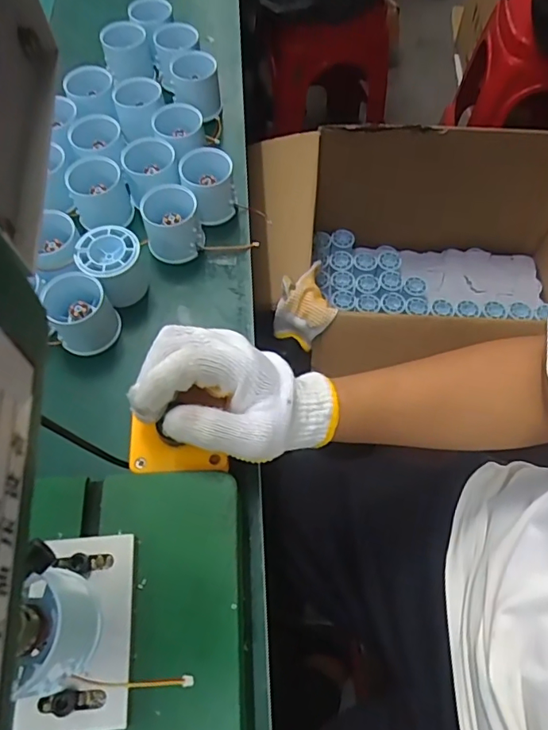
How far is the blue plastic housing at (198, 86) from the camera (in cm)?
58.0
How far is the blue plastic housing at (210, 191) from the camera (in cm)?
50.6
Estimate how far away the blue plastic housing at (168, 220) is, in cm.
48.7
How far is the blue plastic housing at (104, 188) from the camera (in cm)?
50.1
